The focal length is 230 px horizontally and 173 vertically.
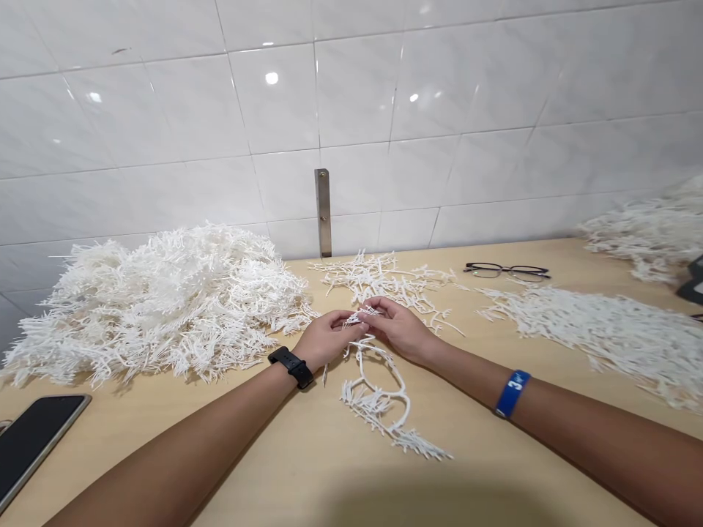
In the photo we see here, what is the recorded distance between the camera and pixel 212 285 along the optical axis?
0.359m

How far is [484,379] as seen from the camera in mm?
304

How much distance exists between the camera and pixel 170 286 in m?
0.271

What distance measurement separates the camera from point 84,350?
22.4 centimetres

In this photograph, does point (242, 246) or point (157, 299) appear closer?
point (157, 299)

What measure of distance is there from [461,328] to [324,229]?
16.35 inches

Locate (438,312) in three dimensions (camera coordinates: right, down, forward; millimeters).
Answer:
(150, 118, 469)

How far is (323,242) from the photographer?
0.658 m

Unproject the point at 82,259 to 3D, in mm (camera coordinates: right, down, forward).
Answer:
(-469, -11, 310)

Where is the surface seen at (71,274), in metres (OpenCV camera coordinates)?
(-0.442, 0.023, 0.276)

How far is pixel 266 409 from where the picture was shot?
24.3cm

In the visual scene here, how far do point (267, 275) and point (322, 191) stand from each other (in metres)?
0.306

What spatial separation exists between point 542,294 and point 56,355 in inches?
31.62

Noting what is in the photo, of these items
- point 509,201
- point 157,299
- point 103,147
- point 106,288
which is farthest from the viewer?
point 509,201

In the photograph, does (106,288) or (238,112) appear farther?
(238,112)

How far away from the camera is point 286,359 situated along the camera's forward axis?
10.83 inches

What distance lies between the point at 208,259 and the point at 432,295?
436mm

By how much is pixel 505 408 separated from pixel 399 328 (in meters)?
0.141

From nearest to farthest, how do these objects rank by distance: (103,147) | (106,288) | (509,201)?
1. (106,288)
2. (103,147)
3. (509,201)

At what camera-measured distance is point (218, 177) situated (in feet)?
1.585

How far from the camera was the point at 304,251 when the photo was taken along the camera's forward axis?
68.0cm

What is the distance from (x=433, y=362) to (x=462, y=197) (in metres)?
0.548

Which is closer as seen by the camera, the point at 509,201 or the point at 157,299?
the point at 157,299
